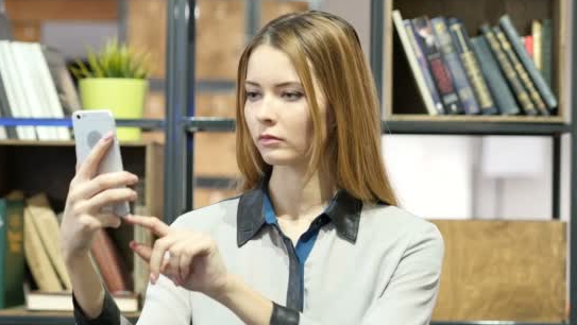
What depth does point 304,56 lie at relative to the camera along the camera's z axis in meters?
1.45

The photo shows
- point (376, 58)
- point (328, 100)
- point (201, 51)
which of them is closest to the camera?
point (328, 100)

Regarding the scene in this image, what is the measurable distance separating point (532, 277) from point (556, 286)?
0.06 meters

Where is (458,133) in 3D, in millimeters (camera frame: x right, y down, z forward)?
(453, -78, 2375)

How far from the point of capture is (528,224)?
2.35 m

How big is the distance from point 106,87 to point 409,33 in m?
0.84

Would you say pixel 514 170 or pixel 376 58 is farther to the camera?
pixel 514 170

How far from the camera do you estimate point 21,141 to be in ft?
7.74

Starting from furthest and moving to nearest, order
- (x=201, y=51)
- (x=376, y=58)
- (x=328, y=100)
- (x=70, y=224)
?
(x=201, y=51) > (x=376, y=58) > (x=328, y=100) > (x=70, y=224)

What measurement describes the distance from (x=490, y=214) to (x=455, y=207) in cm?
26

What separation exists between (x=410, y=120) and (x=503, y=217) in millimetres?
3131

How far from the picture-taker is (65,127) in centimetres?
248

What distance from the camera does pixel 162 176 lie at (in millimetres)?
2494

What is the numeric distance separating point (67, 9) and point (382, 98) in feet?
11.8

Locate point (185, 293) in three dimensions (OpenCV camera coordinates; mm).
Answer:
(-179, 227, 1538)

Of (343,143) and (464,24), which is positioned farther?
(464,24)

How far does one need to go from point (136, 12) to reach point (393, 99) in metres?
2.95

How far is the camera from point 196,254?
116 centimetres

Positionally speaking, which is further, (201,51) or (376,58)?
(201,51)

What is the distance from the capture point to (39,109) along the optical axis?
7.95 feet

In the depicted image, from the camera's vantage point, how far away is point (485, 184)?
5271 millimetres

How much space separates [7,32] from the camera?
8.45 ft

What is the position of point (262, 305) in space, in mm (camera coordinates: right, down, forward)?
(-36, 201, 1249)
